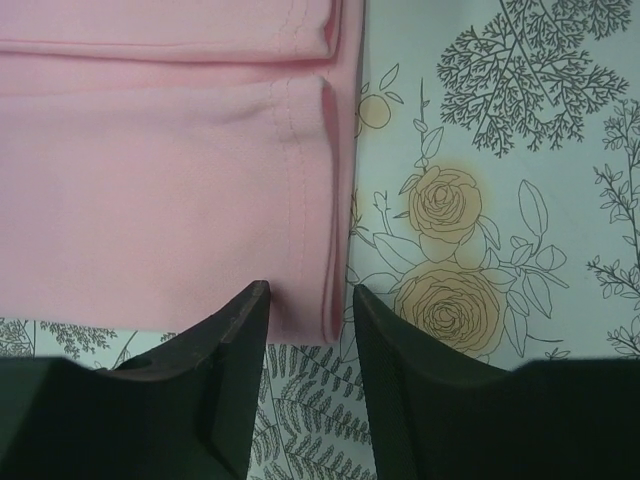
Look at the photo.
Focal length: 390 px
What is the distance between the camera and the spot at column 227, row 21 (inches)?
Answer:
5.9 in.
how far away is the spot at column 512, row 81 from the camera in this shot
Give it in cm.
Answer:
Roughly 13.4 cm from the viewpoint.
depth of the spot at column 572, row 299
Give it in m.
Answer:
Around 0.138 m.
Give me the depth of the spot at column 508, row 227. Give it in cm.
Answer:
Around 13.9 cm.
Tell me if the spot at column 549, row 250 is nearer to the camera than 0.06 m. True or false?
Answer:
false
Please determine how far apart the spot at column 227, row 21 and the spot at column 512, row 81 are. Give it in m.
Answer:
Around 0.107 m, point to point.
